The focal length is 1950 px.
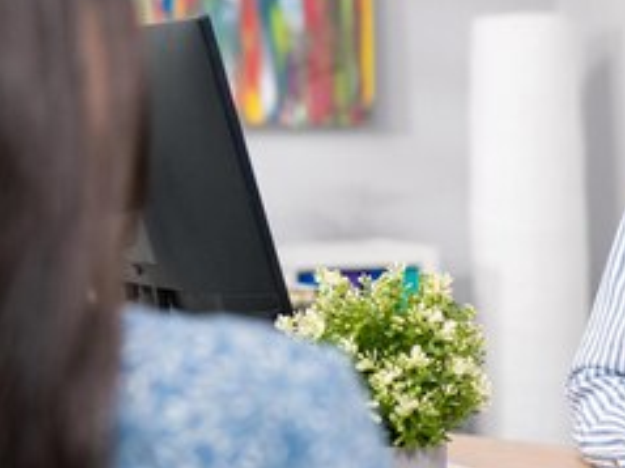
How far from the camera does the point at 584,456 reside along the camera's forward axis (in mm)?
2186

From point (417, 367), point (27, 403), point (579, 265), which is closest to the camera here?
point (27, 403)

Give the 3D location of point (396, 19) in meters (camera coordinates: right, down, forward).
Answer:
(0.22, -0.56, 5.08)

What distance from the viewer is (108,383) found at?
0.79 m

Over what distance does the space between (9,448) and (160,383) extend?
0.26ft

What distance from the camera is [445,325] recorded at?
5.62 feet

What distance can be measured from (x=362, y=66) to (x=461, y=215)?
19.8 inches

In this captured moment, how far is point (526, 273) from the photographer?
15.4 feet

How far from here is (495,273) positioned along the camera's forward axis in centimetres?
475

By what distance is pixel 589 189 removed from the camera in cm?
520

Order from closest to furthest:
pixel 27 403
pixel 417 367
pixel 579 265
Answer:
pixel 27 403
pixel 417 367
pixel 579 265

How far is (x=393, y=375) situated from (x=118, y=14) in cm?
90

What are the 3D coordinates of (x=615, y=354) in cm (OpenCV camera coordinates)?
(36, 14, 227)

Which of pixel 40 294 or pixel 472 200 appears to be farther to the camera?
pixel 472 200

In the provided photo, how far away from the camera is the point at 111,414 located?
800 millimetres

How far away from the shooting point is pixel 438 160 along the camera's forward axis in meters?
5.15

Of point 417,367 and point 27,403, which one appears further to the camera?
point 417,367

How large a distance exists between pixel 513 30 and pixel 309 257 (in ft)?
2.44

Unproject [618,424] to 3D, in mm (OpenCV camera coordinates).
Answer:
(335, 209, 2123)

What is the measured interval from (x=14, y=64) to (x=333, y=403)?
197 millimetres

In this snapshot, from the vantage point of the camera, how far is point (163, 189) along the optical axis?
1941 mm

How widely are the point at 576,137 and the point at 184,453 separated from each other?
4.02m

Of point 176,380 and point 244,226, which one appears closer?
point 176,380
